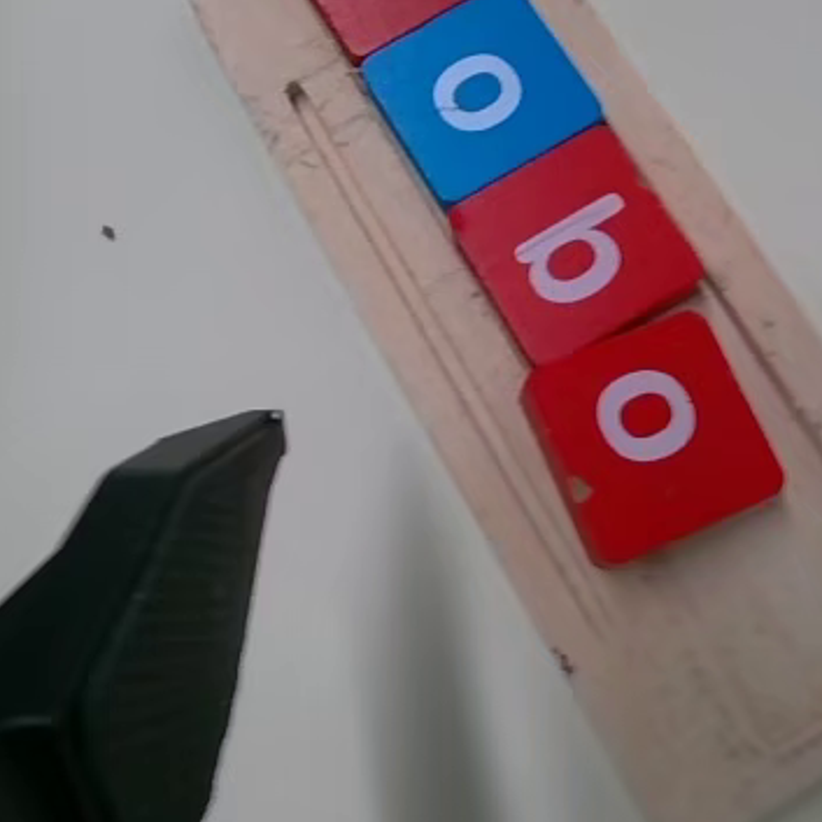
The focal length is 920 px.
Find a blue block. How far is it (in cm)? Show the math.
Location: (480, 91)
Opposite edges: (401, 136), (557, 46)
Apparent span = √((557 - 401)² + (136 - 46)²) = 180 px
Real span ≈ 3.0 cm
Depth = focal length × real span / apparent span = 920 × 3.0 / 180 = 15.3 cm
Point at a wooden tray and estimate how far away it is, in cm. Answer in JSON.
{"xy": [743, 662], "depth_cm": 13.2}
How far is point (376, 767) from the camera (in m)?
0.15
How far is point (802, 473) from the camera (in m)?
0.14
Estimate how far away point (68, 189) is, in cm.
18.2
